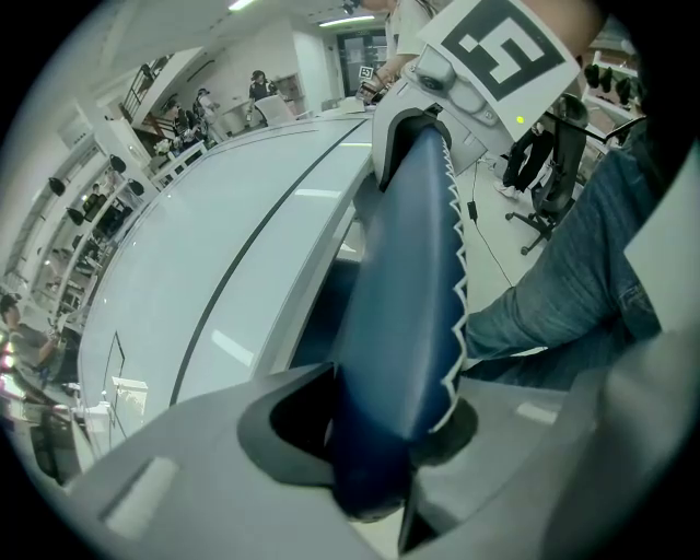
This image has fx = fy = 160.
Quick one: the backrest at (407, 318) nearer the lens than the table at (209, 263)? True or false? True
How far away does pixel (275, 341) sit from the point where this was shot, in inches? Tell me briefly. The distance from the camera to pixel (275, 341) is 3.3 in.
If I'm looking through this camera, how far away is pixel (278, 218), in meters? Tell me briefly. From the viewpoint of this photo, pixel (278, 218) is 0.124 m away.
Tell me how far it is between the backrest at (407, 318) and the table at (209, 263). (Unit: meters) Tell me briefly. The backrest at (407, 318) and the table at (209, 263) sit about 0.150 m from each other.
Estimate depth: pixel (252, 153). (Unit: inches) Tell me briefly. The range from the camera to pixel (252, 153) is 8.7 in.
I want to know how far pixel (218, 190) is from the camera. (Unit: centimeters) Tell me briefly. Pixel (218, 190) sits 17.0 cm from the camera.
